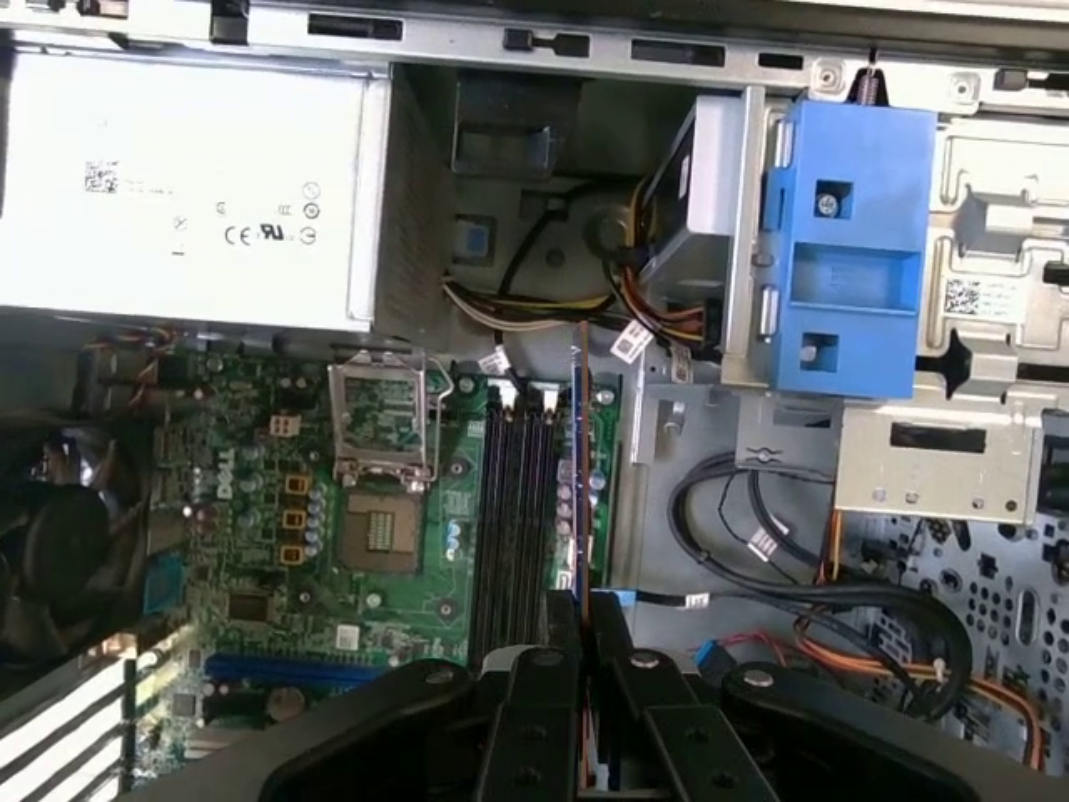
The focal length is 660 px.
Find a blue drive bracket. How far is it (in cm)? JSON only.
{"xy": [844, 226], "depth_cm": 18.5}
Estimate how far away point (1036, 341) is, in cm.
19.5
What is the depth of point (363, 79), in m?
0.197
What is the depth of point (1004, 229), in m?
0.188
